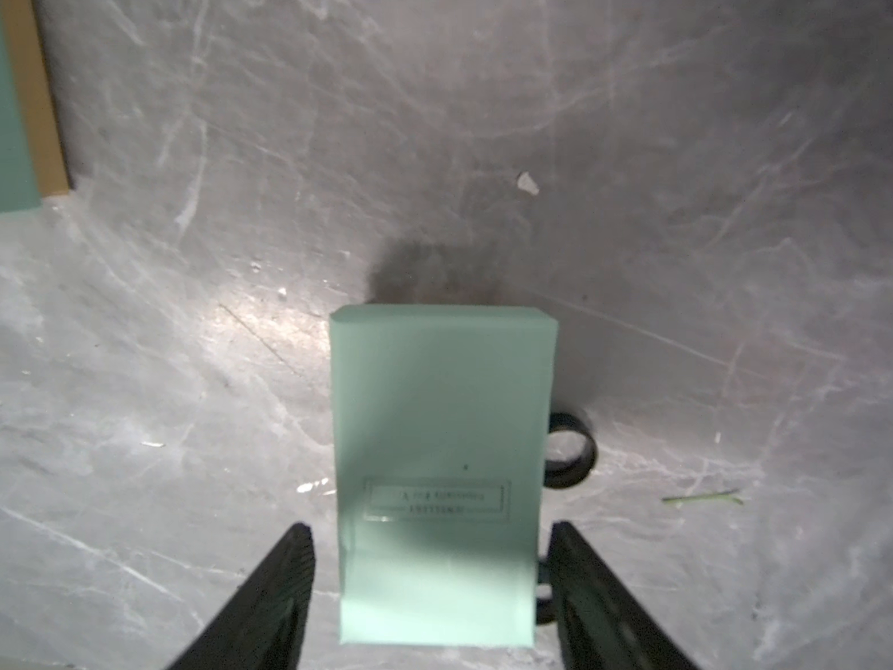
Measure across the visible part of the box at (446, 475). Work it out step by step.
True size ≈ 4.8 cm
Edge pixels: (335, 473), (543, 477)
Apparent size = √((543 - 335)² + (477 - 473)²) = 208 px
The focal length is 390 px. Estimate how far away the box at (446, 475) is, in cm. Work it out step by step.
Distance from the camera = focal length × true size / apparent size = 390 × 4.8 / 208 = 9.0 cm
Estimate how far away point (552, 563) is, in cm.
9.5
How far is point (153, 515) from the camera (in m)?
0.140
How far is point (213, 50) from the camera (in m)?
0.089
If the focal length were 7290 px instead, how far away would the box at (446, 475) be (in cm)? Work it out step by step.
Distance from the camera = focal length × true size / apparent size = 7290 × 4.8 / 208 = 168.2 cm
